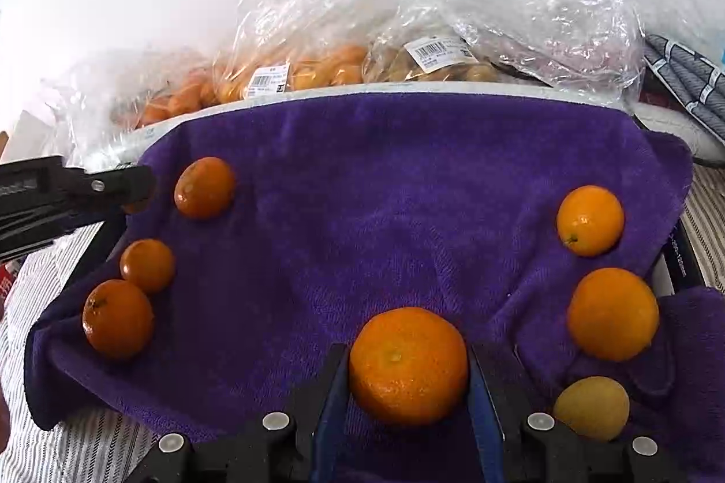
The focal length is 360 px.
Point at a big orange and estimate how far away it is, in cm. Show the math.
Pixel: (408, 364)
Edge pixels: (349, 366), (467, 366)
Size in the image = 467 − 349 = 118 px
Physical size ≈ 3.6 cm
Distance from the camera = focal length × physical size ÷ size in the image = 360 × 3.6 ÷ 118 = 11.0 cm
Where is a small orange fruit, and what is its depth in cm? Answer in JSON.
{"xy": [614, 307], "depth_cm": 10.4}
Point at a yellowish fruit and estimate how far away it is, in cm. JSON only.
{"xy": [591, 405], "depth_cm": 9.2}
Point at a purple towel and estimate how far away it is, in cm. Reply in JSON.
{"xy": [370, 205], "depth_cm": 18.2}
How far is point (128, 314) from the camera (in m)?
0.132
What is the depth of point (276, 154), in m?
0.216
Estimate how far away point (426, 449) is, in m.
0.110
